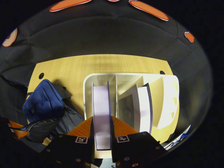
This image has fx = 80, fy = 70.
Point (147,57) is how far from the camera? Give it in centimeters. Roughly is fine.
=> Approx. 47 cm
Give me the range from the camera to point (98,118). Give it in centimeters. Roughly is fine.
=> Approx. 13 cm
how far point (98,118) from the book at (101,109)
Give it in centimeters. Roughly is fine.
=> Approx. 2 cm
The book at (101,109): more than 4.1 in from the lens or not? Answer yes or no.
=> Yes
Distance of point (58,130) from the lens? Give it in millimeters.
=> Approx. 235 mm
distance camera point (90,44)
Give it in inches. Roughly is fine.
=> Approx. 12 in
